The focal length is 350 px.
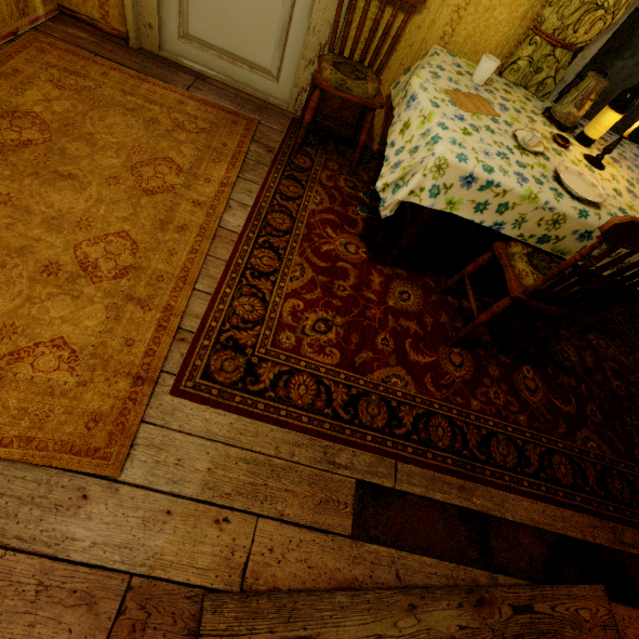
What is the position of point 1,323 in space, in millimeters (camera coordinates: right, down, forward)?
(-1337, 18, 1420)

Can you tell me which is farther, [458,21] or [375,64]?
[375,64]

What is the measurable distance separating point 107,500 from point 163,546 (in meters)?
0.27

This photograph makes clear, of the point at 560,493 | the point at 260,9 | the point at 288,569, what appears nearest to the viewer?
the point at 288,569

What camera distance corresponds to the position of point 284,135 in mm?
2727

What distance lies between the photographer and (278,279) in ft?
6.59

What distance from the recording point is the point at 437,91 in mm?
1905

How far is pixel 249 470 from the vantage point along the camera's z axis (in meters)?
1.47

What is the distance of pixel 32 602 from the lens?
1081mm

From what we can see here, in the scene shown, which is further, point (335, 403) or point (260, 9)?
point (260, 9)

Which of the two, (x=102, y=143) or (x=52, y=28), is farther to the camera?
(x=52, y=28)

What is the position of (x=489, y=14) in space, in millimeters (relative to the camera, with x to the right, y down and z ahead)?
(1089, -1962, 2239)

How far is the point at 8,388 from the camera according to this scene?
1.32 meters

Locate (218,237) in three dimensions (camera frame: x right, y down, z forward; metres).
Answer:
(-0.60, -0.49, 2.03)

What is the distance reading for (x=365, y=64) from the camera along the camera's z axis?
257cm

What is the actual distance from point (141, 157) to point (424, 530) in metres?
2.60

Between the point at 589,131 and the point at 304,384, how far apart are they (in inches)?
90.6

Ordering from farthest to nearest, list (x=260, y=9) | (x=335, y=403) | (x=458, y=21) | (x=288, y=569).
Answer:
(x=260, y=9) > (x=458, y=21) > (x=335, y=403) > (x=288, y=569)

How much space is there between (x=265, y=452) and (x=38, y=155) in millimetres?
2042

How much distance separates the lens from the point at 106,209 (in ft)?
6.10

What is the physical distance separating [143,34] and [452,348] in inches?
129

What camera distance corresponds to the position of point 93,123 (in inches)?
84.0

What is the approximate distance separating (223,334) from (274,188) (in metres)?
1.19
